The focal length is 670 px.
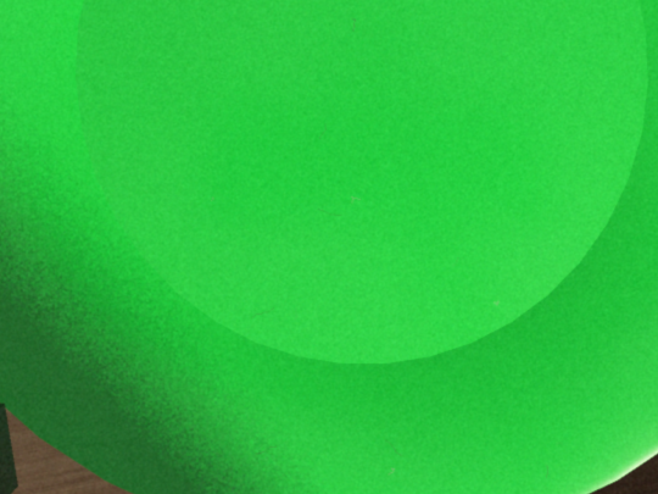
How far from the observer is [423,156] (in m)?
0.156

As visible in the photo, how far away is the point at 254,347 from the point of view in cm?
17.2

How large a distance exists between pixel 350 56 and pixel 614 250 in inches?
3.09

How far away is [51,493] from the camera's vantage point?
194 millimetres

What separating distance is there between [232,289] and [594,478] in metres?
0.105

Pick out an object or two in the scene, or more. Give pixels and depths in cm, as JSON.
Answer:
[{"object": "plate", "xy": [367, 214], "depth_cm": 16.1}]

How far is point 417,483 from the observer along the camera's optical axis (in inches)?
6.77

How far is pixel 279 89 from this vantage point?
15.4 cm

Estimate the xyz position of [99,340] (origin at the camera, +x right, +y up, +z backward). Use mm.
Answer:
(-56, -23, -168)

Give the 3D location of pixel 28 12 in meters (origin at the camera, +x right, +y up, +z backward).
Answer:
(-0.064, 0.050, -0.150)

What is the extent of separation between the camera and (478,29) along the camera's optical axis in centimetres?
14.8

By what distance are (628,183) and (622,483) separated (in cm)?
8.8

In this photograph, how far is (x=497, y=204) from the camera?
158mm

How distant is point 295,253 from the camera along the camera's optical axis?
0.541 feet
